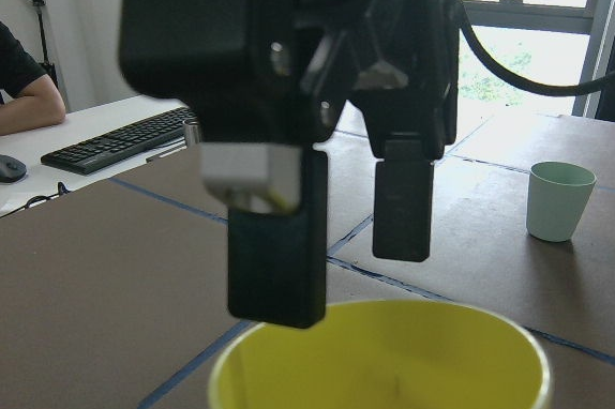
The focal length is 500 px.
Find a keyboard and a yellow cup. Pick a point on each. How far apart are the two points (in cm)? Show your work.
Keyboard: pixel (84, 157), depth ≈ 102.7 cm
Yellow cup: pixel (393, 388), depth ≈ 15.0 cm
Gap across the image ≈ 57.9 cm
Depth gap = 102.7 − 15.0 = 87.7 cm
Distance = √(gap across the image² + depth gap²) = √(57.9² + 87.7²) = 105.1 cm
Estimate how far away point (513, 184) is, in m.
0.775
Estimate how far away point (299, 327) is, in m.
0.158
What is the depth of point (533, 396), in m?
0.117
